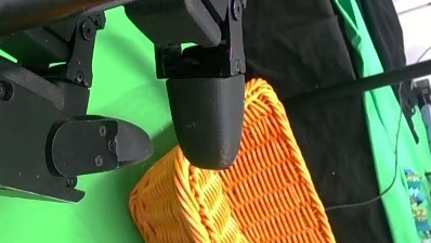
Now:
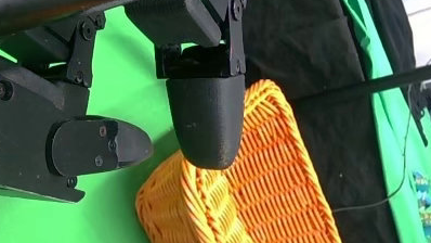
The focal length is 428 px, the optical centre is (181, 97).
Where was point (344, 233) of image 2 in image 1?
[338, 231]
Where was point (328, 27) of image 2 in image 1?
[319, 26]
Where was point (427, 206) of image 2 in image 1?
[419, 203]
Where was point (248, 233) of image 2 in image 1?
[242, 232]
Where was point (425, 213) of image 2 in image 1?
[417, 209]
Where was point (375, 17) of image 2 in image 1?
[365, 16]
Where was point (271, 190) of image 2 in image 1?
[264, 188]
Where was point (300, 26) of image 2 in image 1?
[291, 26]
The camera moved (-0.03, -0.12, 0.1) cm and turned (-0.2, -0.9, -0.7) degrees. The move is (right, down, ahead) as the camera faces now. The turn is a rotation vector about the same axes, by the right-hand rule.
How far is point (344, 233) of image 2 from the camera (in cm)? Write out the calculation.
Same point in image 1: (338, 231)
Lens distortion: small
Without the rotation = (338, 231) rotated by (0.2, 0.9, 0.7) degrees = (344, 232)
Parallax in y = 232 - 233 = -1 px, too small to triangulate
Depth ≈ 83.8 cm
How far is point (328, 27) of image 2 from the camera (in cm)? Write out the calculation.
Same point in image 1: (319, 26)
Lens distortion: small
Without the rotation = (319, 26) rotated by (0.2, 0.9, 0.7) degrees = (327, 26)
Parallax in x = 327 - 328 = -1 px, too small to triangulate
Depth ≈ 73.8 cm
